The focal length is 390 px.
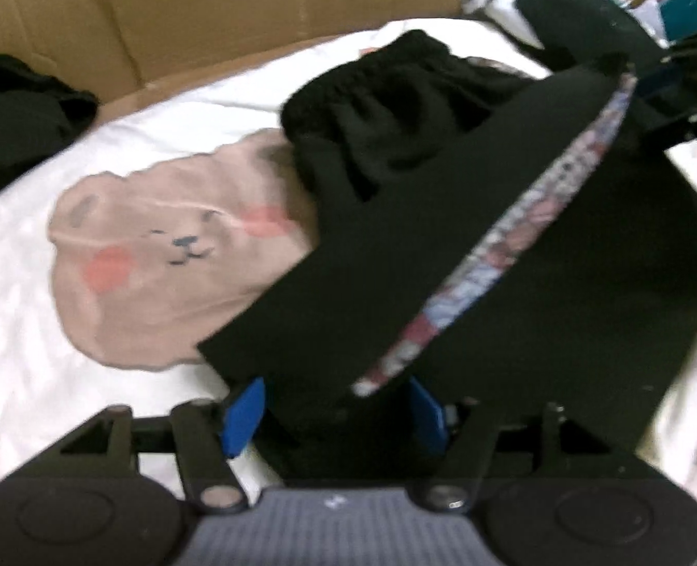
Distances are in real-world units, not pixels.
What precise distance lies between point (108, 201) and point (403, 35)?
0.815 ft

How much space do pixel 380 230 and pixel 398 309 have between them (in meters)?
0.04

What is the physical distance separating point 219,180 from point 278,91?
0.398ft

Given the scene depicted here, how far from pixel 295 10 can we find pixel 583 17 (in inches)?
14.25

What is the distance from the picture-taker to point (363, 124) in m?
0.22

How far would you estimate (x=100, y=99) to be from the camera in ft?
1.21

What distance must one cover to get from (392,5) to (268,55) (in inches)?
7.02

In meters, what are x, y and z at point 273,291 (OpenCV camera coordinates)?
(-0.035, 0.004, 0.178)

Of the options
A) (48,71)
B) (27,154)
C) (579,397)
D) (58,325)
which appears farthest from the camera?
(48,71)

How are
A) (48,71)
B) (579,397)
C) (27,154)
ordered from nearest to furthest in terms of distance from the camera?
(579,397) → (27,154) → (48,71)

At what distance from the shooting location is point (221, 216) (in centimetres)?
23.4

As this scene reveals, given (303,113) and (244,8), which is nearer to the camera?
(303,113)

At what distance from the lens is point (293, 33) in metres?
0.40

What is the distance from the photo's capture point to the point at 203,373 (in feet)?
0.59

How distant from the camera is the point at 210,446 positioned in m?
0.07

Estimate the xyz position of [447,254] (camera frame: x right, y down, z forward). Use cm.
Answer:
(4.5, -1.3, 17.0)

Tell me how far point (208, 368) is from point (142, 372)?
0.128ft

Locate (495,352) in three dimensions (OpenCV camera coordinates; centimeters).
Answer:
(7.0, 3.3, 17.2)

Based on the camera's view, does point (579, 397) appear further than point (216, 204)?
No

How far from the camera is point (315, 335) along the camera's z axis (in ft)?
0.54

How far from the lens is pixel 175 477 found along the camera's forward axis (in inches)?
6.01

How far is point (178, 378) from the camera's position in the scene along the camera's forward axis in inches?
7.07

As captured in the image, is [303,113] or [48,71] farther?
[48,71]
